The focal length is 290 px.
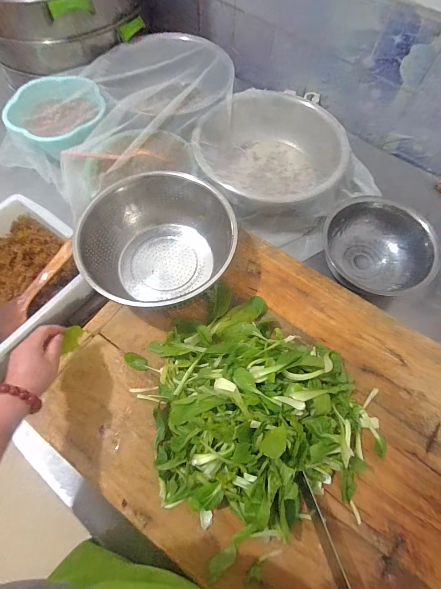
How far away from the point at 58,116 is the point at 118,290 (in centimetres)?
65.5

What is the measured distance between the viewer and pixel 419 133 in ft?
2.696

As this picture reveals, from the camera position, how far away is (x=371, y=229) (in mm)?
730

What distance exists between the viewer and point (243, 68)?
1023 mm

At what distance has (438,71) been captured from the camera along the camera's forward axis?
70.9 cm

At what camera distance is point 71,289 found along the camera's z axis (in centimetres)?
58.7

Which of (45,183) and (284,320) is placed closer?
(284,320)

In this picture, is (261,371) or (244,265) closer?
(261,371)

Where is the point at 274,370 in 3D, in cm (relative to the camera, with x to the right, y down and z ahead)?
(8.7, 12.2, 45.9)

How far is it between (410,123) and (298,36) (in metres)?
0.410

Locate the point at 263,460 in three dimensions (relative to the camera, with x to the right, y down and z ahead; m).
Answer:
(0.064, 0.248, 0.428)

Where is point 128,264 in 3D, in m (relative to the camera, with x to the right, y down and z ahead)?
(-0.205, -0.067, 0.639)

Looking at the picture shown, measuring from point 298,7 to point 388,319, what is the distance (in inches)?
34.22

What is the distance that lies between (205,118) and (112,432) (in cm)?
76.0

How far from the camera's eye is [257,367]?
472 millimetres

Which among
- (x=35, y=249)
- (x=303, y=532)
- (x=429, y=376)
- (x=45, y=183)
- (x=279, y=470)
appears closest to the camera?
(x=279, y=470)

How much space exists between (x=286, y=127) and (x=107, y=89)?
521 mm

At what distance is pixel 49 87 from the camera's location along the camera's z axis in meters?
0.817

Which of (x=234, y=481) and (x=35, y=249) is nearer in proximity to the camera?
(x=234, y=481)

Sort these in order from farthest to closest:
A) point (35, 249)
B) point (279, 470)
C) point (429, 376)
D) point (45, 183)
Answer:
point (45, 183)
point (35, 249)
point (429, 376)
point (279, 470)

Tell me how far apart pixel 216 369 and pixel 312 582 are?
0.340 meters

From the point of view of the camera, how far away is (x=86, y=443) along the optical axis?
49.7 cm

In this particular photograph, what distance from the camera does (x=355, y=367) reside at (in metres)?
0.558
